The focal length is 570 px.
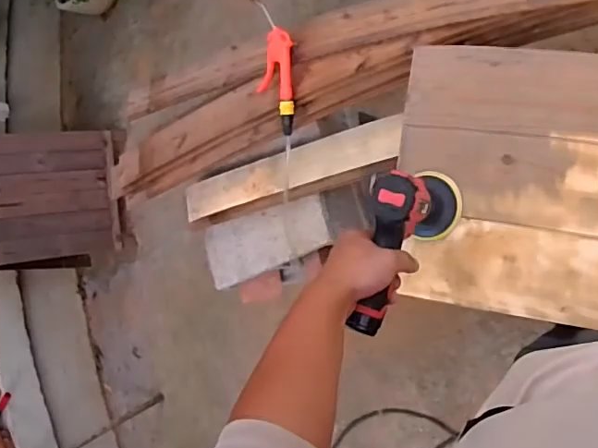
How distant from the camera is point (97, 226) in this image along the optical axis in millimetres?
2422

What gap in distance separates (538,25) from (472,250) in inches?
14.85

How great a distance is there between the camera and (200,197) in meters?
1.28

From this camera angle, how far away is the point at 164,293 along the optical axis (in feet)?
7.36

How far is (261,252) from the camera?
1251 mm

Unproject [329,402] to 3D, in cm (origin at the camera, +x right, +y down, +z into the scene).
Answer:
(2.4, 16.1, 50.2)

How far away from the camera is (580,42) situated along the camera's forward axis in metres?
1.29

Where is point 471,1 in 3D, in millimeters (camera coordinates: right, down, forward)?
(245, -349, 802)

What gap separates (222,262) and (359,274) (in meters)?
0.78

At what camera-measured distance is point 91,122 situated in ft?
8.40

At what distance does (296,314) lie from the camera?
1.764 ft

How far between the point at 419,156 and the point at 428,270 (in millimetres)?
162

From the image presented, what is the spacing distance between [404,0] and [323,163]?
34.8 cm

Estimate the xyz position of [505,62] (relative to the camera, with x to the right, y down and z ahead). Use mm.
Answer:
(272, -227, 724)

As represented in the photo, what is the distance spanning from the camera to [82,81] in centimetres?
255.3

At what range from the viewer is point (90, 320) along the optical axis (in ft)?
8.62

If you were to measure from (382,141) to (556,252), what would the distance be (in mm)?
415
